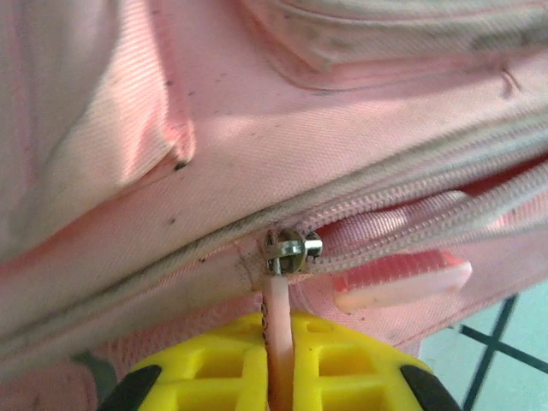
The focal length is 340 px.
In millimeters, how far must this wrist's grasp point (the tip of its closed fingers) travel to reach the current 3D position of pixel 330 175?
51

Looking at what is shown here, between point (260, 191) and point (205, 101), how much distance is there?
0.040 m

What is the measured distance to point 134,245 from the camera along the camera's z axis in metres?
0.113

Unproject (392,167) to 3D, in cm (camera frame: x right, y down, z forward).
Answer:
(3.9, -1.3, 11.0)

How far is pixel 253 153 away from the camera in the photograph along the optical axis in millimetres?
114

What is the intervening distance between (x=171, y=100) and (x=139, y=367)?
0.292ft

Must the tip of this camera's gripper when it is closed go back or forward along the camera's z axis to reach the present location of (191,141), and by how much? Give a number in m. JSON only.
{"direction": "forward", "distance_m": 0.024}

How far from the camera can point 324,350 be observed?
71 millimetres

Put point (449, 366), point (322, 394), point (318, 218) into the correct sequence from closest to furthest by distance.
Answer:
point (322, 394) < point (318, 218) < point (449, 366)

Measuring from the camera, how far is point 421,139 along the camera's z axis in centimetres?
11.1

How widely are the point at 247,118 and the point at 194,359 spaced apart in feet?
0.264

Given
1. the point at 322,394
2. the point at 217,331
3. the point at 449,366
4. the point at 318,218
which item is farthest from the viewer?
the point at 449,366

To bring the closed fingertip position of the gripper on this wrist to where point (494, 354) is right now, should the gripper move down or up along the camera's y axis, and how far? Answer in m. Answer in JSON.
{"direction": "down", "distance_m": 0.026}

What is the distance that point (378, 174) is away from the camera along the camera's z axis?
111mm

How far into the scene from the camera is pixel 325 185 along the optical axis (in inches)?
4.38

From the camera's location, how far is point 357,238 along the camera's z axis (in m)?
0.107

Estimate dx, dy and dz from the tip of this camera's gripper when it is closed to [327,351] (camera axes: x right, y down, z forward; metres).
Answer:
(0.010, -0.004, -0.023)

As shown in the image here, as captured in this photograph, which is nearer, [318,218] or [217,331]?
[217,331]

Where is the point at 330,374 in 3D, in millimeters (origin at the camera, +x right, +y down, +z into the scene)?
(12, 34, 69)

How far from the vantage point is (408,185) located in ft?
0.362

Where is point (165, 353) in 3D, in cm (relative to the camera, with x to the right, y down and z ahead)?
(-2.2, 3.0, 6.9)

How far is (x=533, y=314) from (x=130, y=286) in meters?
0.157

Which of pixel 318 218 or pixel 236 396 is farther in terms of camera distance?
pixel 318 218

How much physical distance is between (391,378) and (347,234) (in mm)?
52

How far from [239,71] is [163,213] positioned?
5.9 centimetres

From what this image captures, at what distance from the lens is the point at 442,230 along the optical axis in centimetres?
10.9

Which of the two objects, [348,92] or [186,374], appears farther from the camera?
[348,92]
